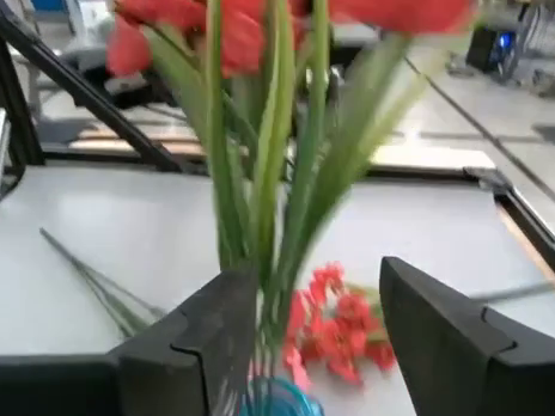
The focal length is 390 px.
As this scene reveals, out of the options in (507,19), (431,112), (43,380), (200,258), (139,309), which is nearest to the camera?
(43,380)

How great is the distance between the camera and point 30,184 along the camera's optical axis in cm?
57.2

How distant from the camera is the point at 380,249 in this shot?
0.47 metres

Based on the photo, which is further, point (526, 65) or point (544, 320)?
point (526, 65)

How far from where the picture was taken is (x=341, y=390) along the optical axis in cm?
32.2

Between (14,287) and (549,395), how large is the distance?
1.564 feet

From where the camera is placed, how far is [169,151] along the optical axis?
585mm

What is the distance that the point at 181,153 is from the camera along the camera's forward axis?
634mm

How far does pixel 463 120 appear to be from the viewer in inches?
134.28

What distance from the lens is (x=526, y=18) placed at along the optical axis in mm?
4274

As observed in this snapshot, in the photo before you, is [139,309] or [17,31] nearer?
[139,309]

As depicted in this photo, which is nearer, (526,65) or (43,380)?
(43,380)

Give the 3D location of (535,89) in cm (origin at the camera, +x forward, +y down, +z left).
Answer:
(427.0, -133.7, -289.2)

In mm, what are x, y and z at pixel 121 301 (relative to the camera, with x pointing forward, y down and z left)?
(394, 95, 158)

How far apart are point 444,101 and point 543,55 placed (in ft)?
6.15

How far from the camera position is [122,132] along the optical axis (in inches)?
21.50

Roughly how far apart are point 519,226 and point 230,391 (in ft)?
1.87

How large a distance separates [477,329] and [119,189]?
573 millimetres

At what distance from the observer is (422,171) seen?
0.62m

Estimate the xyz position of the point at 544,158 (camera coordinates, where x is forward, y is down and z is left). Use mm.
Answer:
(2838, -371, -1994)

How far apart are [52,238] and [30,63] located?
0.786 ft

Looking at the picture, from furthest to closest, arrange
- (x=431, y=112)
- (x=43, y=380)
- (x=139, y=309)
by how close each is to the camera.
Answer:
(x=431, y=112)
(x=139, y=309)
(x=43, y=380)

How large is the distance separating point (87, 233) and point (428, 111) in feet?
11.84
